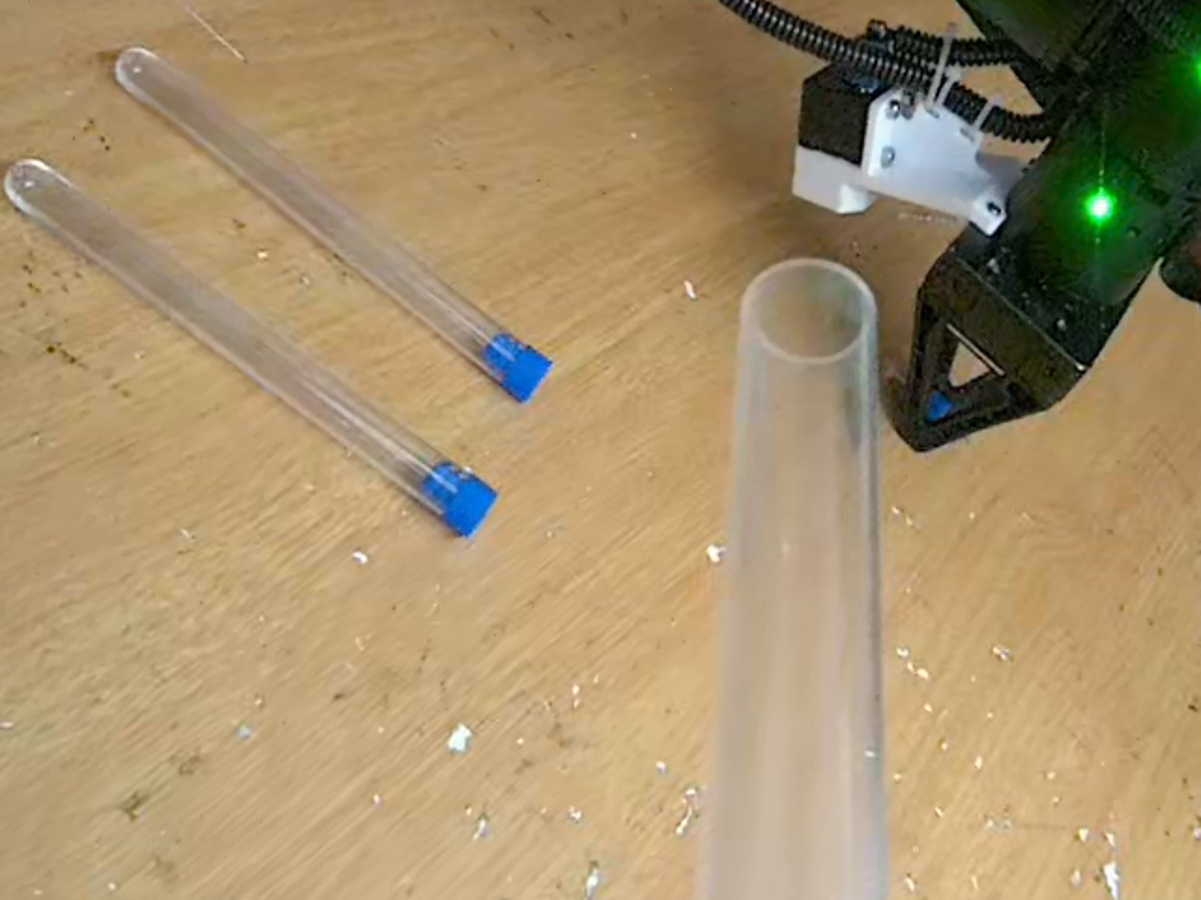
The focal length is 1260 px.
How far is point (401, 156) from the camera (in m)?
0.46
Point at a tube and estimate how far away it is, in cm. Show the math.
Position in the image: (448, 491)
Opposite edges: (9, 168), (483, 518)
Span in pixels = √((483 − 9)² + (518 − 168)²) = 589 px
Physical span ≈ 16.4 cm
Depth = focal length × physical span / span in pixels = 1260 × 16.4 / 589 = 35.1 cm
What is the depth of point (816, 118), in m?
0.48
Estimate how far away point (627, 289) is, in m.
0.49
